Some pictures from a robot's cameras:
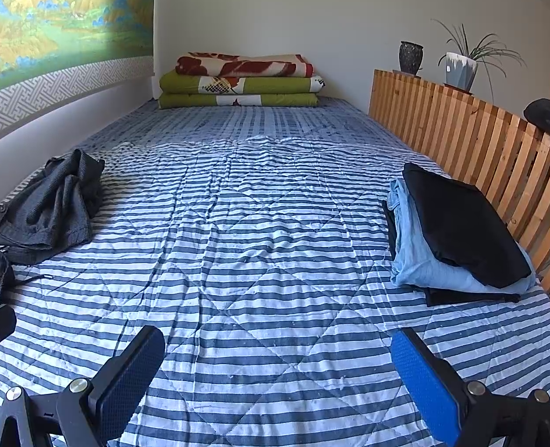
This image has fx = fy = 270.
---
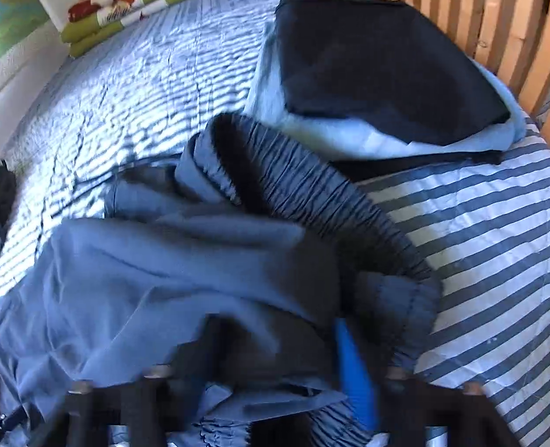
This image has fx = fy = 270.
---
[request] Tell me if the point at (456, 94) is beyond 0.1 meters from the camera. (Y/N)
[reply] Y
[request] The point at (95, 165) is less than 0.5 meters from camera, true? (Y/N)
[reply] Y
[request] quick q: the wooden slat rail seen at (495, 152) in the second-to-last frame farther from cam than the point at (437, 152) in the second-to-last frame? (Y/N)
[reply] N
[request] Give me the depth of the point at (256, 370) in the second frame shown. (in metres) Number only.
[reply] 0.092
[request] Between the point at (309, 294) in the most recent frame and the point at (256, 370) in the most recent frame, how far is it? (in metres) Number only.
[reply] 0.040
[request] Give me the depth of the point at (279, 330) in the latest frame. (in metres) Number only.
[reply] 0.100
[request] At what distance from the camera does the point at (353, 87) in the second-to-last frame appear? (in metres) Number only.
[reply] 1.745
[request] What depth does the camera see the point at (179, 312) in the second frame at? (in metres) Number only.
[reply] 0.115
